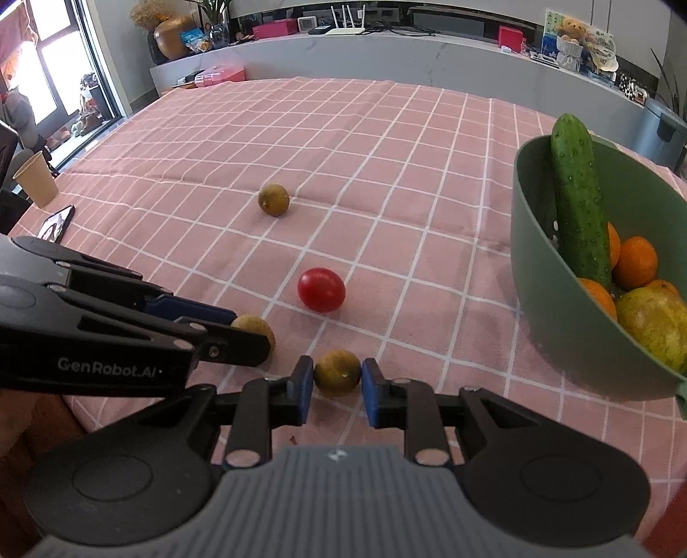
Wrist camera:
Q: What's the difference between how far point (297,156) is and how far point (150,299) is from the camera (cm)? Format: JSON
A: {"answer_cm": 16.3}
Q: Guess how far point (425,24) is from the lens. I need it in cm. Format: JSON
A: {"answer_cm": 132.1}
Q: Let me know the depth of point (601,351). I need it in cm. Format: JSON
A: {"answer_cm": 10.0}
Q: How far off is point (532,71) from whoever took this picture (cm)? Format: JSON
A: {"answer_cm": 101.7}
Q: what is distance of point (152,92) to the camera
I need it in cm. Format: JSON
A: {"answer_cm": 207.4}
